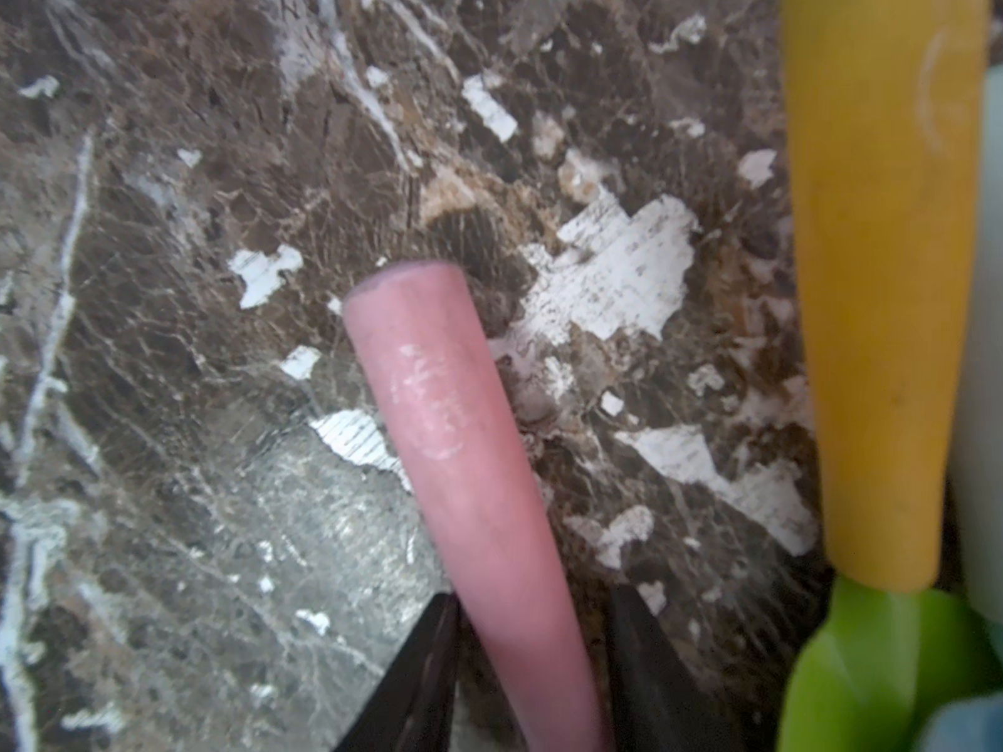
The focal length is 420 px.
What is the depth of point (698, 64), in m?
0.11
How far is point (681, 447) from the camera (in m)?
0.10
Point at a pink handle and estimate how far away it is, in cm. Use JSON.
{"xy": [414, 330], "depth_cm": 7.3}
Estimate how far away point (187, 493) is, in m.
0.10
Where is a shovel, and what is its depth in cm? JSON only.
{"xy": [882, 61], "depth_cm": 5.8}
